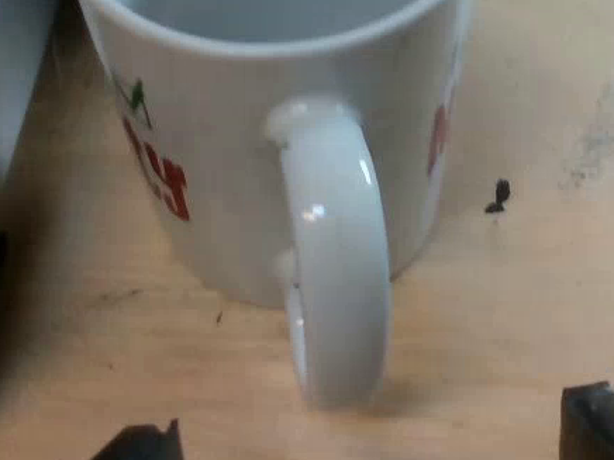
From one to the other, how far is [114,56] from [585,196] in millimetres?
145

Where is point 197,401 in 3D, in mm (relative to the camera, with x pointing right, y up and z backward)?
(-28, -44, -218)

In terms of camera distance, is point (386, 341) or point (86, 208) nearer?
point (386, 341)

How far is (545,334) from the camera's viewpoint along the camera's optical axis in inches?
8.86

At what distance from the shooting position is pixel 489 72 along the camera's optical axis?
0.279 metres

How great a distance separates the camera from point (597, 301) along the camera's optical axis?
23.0 centimetres

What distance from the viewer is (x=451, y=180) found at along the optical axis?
0.255 metres

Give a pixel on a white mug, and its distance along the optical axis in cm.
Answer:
(264, 104), 15.9 cm

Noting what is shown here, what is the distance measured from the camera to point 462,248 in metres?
0.241

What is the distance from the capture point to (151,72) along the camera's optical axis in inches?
6.43

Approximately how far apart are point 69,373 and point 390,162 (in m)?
0.101

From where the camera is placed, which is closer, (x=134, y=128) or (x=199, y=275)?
(x=134, y=128)

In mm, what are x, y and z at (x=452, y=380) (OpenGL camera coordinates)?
(38, -39, -218)

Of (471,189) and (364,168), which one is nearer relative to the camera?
(364,168)

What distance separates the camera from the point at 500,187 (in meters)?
0.253

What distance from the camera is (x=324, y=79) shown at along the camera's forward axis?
15.6 cm

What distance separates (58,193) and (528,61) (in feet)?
0.503

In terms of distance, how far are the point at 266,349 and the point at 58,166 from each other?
8.9 cm
